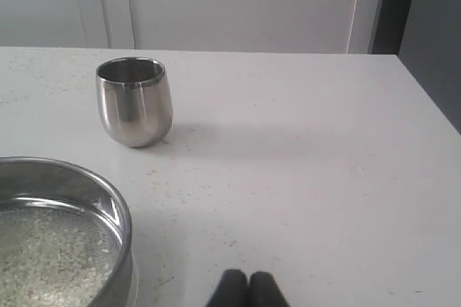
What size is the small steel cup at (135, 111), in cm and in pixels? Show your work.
Physical size ≈ 9.6 cm
Endpoints: (129, 57), (140, 147)
Apparent size = sqrt((140 - 129)^2 + (147 - 57)^2) = 91 px
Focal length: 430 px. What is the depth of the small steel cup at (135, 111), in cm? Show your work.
Depth = focal length * physical size / apparent size = 430 * 9.6 / 91 = 45.4 cm
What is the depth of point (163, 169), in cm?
44.5
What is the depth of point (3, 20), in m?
0.886
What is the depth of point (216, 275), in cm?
33.5
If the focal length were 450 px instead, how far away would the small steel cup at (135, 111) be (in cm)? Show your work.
Depth = focal length * physical size / apparent size = 450 * 9.6 / 91 = 47.5 cm
